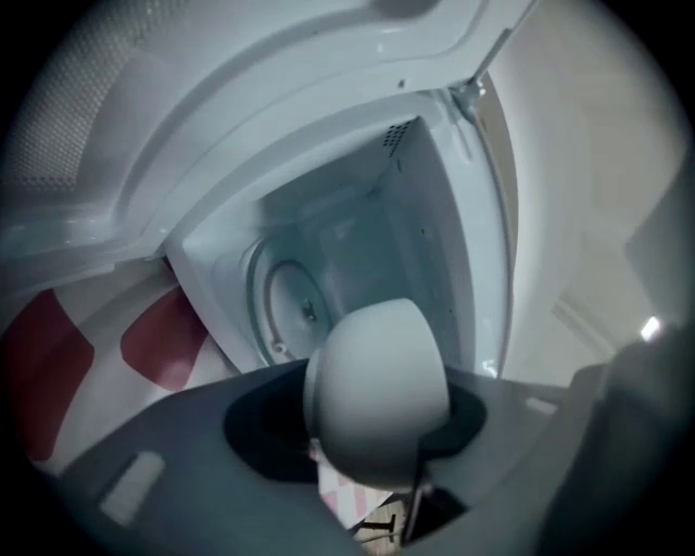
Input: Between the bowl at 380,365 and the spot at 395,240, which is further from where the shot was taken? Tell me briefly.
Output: I'd go with the spot at 395,240.
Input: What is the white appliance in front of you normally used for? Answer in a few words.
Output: Heating up food
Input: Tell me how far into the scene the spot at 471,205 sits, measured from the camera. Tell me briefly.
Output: It's roughly 7.8 cm from the lens.
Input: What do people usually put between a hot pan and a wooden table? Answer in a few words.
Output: A trivet or heat-proof mat
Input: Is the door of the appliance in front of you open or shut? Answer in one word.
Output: Open
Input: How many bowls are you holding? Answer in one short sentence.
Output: You are holding one bowl.
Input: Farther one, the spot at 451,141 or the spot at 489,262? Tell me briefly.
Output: The spot at 489,262 lies farther out.
